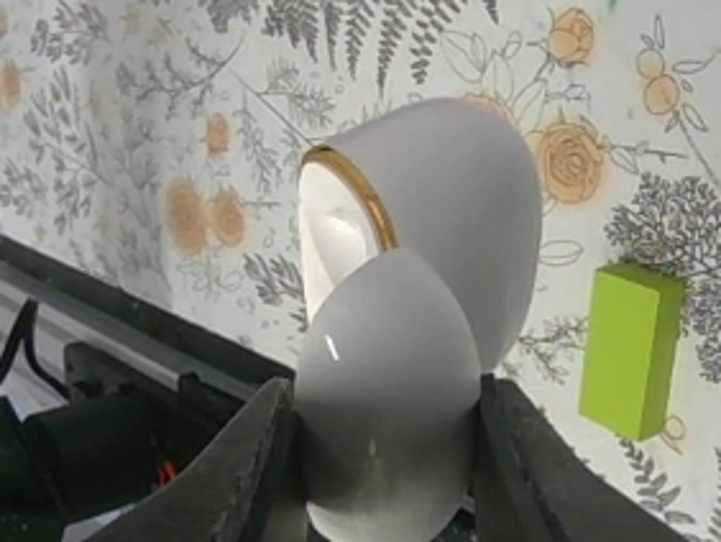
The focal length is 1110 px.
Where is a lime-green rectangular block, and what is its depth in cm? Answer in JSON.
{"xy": [637, 297], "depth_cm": 33.0}
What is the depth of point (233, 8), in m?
0.493
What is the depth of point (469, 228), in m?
0.143
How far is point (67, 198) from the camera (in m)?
0.665
